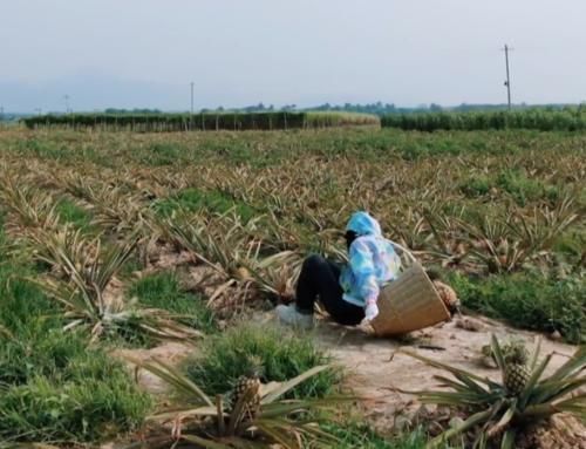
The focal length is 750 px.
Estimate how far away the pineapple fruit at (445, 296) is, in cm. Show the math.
Opposite edges: (437, 279), (456, 313)
Real size ≈ 26.0 cm
Size in pixels = √((456 − 437)² + (313 − 279)²) = 39 px
Distance from the camera = focal length × real size ÷ size in pixels = 750 × 26.0 ÷ 39 = 500.0 cm
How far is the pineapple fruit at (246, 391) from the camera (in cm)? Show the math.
Opposite edges: (250, 356), (246, 418)
Real size ≈ 27.4 cm
Size in pixels = √((250 − 246)² + (418 − 356)²) = 62 px
Distance from the camera = focal length × real size ÷ size in pixels = 750 × 27.4 ÷ 62 = 331.5 cm
